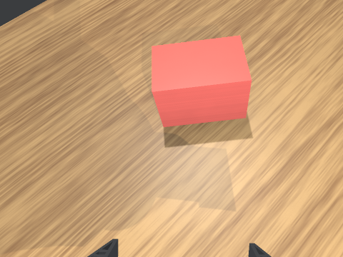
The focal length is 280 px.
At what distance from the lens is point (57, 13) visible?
1.269 feet

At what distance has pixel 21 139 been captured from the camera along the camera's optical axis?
282 mm

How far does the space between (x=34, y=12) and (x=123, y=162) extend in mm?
281

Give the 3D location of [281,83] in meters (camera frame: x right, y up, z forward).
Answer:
(0.111, 0.046, 0.273)

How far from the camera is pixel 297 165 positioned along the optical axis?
0.226 metres

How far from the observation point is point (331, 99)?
0.254 meters

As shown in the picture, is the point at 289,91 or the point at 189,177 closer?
the point at 189,177

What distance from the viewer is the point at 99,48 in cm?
33.8

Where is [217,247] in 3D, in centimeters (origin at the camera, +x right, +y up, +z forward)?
(3.4, -8.9, 20.3)

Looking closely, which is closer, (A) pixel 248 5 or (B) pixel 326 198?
(B) pixel 326 198

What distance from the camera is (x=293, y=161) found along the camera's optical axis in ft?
0.750

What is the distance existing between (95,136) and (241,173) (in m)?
0.142

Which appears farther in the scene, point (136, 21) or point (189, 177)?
point (136, 21)

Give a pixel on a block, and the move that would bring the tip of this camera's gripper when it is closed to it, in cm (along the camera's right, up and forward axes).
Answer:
(201,80), offset (1.7, 10.5, 6.5)

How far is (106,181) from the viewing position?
245 millimetres

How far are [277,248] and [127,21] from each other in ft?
1.006

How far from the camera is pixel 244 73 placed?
0.217 metres

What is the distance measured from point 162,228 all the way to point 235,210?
2.33 inches
